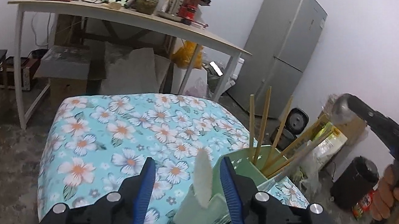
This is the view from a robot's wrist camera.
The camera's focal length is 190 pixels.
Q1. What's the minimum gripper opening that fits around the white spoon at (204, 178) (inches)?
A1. approximately 0.7 in

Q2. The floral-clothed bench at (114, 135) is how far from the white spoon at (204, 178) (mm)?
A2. approximately 282 mm

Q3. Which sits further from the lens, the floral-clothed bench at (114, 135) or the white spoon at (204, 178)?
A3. the floral-clothed bench

